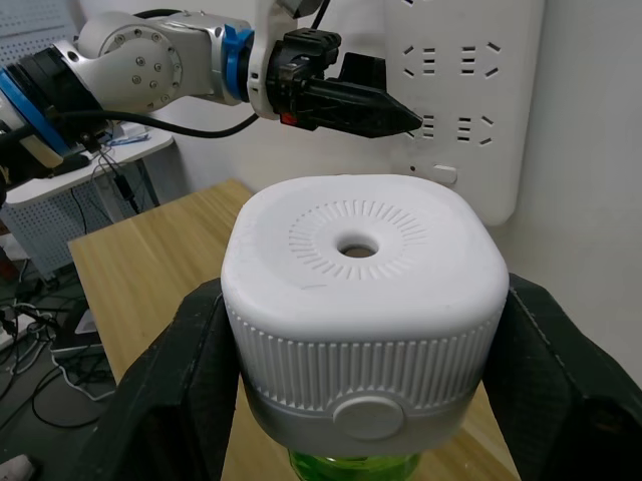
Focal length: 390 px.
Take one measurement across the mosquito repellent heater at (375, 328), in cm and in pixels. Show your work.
True span ≈ 4.8 cm
Edges: (231, 328), (497, 328)
Span in the image = 497 - 231 = 266 px
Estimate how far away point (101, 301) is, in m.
0.495
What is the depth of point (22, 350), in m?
1.243
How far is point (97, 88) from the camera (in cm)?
23.8
